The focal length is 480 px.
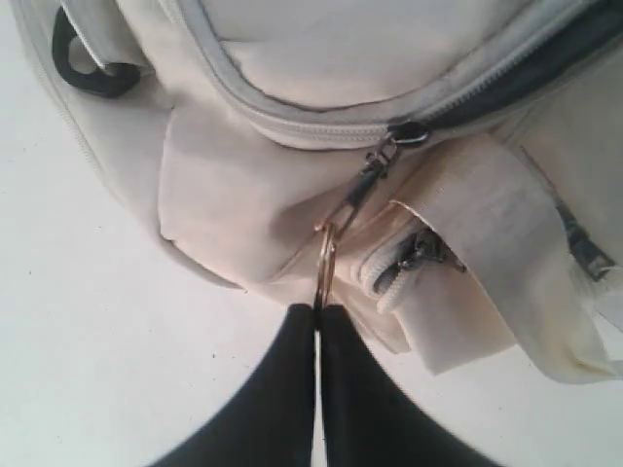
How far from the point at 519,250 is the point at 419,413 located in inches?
4.09

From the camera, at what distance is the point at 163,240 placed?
0.169 metres

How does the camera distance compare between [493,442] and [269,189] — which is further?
[493,442]

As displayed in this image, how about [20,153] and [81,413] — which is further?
[20,153]

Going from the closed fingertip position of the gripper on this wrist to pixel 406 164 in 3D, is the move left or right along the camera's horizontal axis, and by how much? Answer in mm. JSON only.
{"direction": "right", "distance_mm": 30}

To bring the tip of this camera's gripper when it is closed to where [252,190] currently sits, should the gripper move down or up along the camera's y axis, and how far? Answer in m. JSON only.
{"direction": "up", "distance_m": 0.039}

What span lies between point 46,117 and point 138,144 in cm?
34.2

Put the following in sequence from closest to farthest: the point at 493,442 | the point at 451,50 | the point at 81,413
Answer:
the point at 451,50, the point at 493,442, the point at 81,413

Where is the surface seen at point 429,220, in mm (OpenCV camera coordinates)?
(38, 3, 153)

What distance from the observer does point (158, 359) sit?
0.357 m

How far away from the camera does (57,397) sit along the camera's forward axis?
396mm

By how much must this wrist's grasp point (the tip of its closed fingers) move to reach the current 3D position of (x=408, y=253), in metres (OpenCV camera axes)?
(0.030, -0.018, 0.035)

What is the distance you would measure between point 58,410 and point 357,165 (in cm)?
37.2

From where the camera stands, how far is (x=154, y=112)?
19.0cm

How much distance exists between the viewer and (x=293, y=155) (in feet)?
0.494

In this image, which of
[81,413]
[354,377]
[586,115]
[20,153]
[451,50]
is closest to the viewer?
[354,377]

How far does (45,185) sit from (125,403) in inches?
8.45

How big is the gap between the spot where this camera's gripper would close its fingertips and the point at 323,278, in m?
0.048

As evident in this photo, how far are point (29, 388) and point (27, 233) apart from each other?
13.7cm

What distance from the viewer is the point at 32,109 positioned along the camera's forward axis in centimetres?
47.3

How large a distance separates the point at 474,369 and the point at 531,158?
0.454 ft

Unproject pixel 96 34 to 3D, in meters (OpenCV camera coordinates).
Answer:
(-0.084, -0.070, 0.190)

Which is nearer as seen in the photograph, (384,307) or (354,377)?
(354,377)

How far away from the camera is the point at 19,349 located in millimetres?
426

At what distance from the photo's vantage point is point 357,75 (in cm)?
14.1

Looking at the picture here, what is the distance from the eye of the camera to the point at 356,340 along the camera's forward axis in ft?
0.317

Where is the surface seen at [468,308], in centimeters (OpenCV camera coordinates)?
(5.8, 3.5, 17.5)
